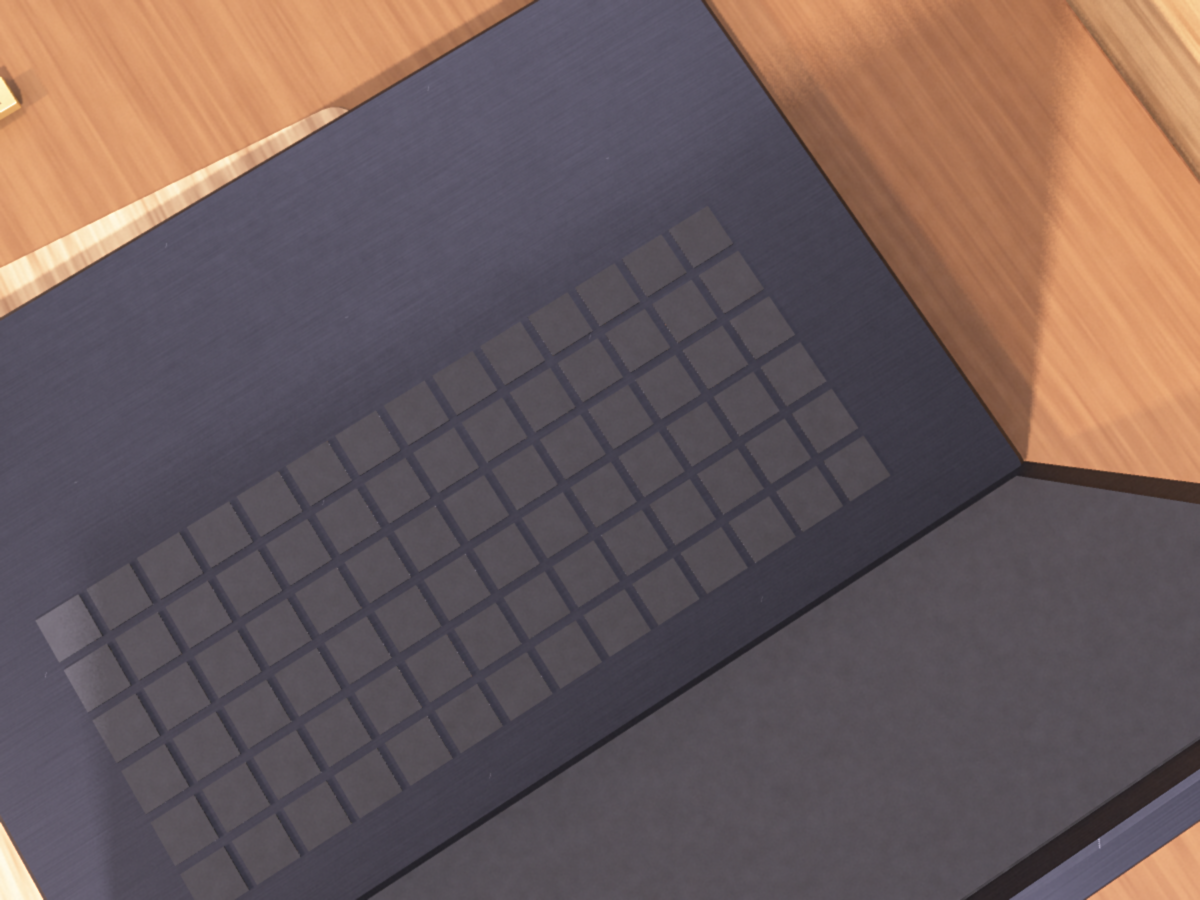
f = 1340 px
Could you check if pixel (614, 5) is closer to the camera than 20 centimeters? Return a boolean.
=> false
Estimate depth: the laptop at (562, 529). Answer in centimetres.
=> About 44.4 centimeters from the camera.
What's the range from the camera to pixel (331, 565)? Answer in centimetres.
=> The camera is 44.3 centimeters from pixel (331, 565).
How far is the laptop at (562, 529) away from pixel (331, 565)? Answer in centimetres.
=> Best guess: 7.7 centimeters.
